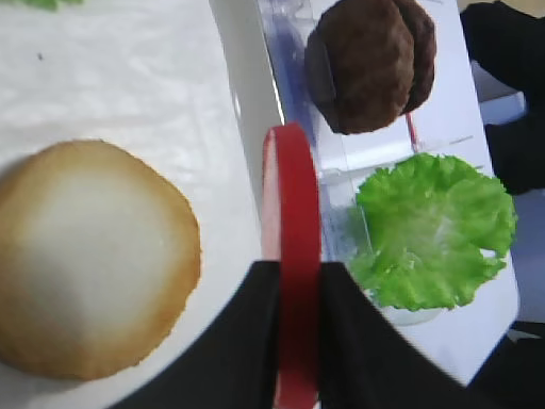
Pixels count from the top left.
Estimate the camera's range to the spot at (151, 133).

Roughly 0.261 m.

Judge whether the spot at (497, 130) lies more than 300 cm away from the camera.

No.

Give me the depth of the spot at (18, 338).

Roughly 0.190 m.

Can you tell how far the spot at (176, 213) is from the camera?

Roughly 0.245 m.

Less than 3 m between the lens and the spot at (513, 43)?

Yes.

